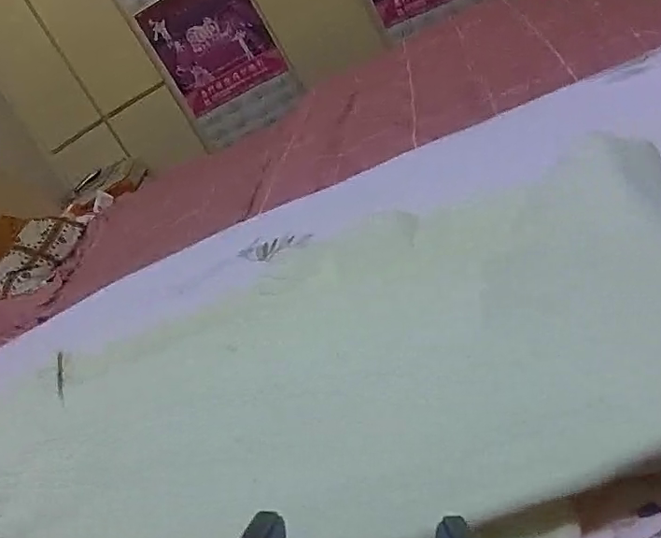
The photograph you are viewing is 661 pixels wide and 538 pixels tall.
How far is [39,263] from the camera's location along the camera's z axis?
71.75 inches

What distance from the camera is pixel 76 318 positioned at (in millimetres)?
445

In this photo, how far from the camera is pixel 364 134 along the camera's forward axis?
1.35 m

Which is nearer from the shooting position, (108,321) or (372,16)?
(108,321)

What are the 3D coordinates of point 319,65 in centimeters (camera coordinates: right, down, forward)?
(-4.3, -73.2, 244.5)

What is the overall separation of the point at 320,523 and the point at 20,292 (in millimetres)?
1751

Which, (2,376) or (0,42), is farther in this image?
(0,42)

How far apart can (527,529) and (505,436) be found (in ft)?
0.08

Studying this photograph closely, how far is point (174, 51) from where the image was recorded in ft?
7.98

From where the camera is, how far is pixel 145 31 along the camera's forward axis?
2.40 meters

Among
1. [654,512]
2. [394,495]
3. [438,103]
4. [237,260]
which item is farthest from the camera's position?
[438,103]

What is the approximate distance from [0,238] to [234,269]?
1826 mm

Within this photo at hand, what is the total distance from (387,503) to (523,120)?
0.837 ft

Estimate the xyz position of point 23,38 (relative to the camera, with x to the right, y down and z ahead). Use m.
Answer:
(-1.163, -0.910, 2.398)

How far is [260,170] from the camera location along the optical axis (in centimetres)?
163.4

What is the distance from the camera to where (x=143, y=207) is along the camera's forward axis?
1.97 m

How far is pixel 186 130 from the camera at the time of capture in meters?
2.57

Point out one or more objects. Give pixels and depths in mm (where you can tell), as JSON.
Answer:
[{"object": "purple posters", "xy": [209, 41], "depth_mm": 2413}, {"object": "pale cream cloth", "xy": [340, 367]}]
